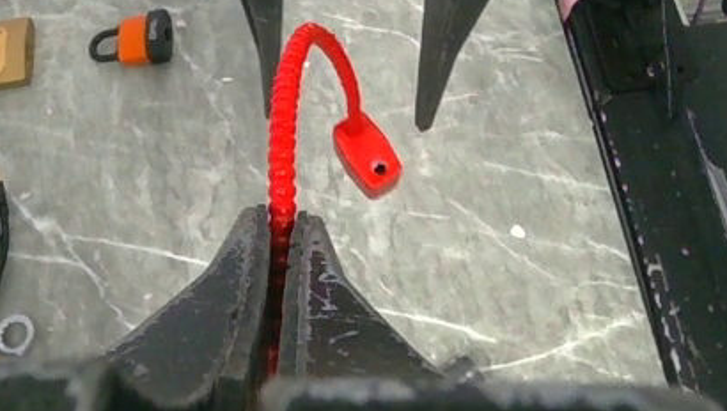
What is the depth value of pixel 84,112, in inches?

24.7 in

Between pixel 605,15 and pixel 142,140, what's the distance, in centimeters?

38.7 cm

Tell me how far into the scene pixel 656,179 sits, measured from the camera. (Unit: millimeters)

571 mm

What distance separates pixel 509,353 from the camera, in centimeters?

53.5 cm

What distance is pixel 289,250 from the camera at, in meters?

0.122 m

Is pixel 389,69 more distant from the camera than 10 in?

yes

